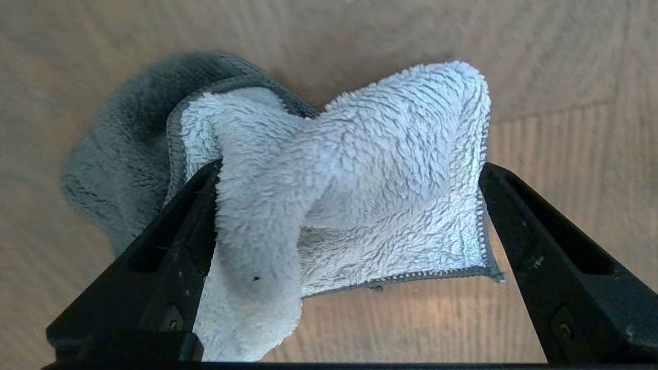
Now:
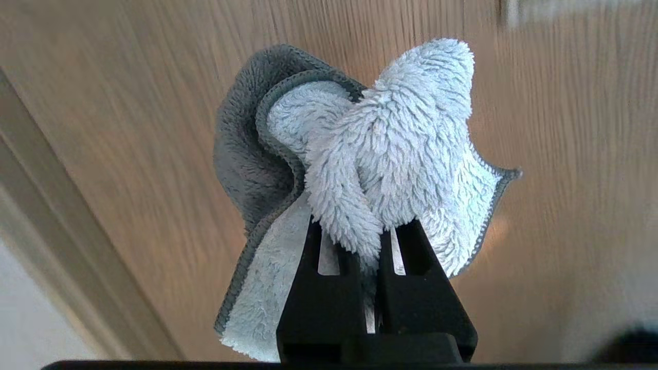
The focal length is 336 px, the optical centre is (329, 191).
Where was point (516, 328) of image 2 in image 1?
out of view
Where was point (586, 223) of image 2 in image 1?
out of view
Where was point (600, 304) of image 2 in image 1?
out of view
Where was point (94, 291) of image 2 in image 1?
out of view
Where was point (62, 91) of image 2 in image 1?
out of view
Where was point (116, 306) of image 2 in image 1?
out of view
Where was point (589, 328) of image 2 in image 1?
out of view
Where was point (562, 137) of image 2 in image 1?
out of view
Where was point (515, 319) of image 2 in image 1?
out of view
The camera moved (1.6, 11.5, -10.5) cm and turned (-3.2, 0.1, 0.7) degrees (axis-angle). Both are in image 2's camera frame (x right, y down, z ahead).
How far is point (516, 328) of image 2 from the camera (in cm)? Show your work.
Same point in image 1: out of view, so can't triangulate
Depth by eye ≈ 42.9 cm
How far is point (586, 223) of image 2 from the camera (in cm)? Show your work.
Same point in image 1: out of view, so can't triangulate
Depth by eye ≈ 35.3 cm
